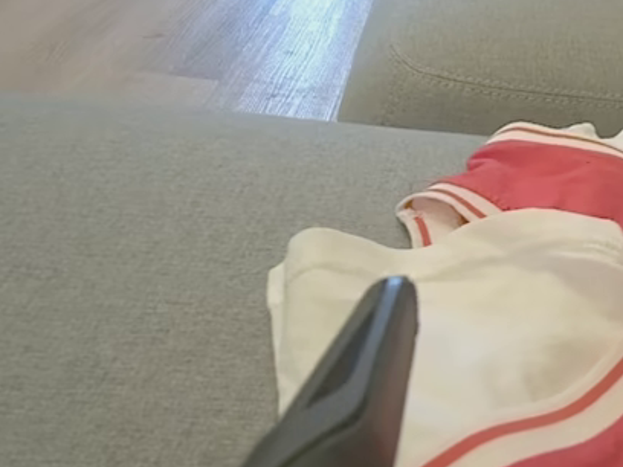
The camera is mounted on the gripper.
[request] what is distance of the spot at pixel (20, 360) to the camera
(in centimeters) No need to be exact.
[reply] 25
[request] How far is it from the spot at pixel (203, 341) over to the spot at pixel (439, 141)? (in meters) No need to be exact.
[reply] 0.18
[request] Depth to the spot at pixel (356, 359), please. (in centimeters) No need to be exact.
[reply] 9
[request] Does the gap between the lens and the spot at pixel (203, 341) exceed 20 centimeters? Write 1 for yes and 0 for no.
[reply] 1
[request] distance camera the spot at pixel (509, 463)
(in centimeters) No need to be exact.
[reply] 16
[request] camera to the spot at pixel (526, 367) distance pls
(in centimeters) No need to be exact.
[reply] 20
